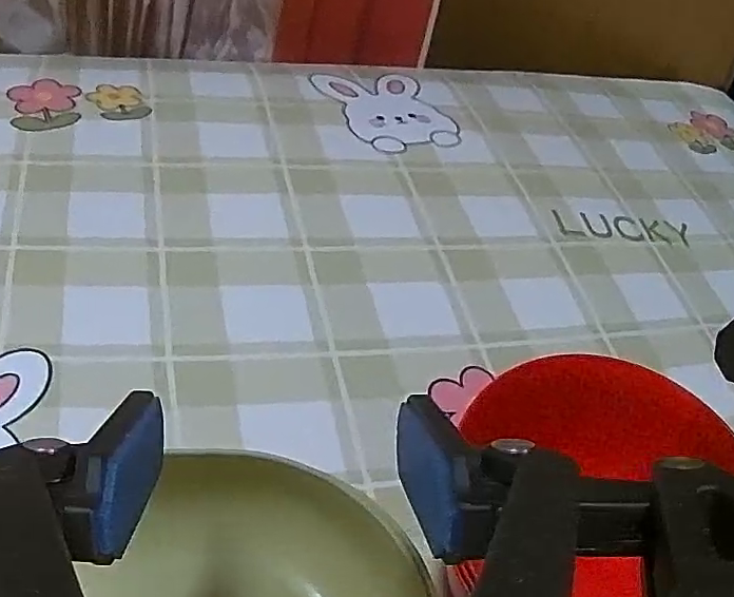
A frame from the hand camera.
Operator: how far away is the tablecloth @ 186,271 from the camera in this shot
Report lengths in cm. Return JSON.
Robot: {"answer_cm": 33.4}
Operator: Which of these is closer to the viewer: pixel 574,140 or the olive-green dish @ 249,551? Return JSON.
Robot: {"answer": "olive-green dish @ 249,551"}
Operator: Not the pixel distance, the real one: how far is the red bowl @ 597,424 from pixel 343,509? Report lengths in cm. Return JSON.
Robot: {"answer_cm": 10.8}
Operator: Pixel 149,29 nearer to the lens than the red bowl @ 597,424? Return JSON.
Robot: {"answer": false}
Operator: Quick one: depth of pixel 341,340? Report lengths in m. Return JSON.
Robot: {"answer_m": 0.329}
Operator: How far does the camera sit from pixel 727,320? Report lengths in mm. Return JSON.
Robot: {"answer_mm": 392}
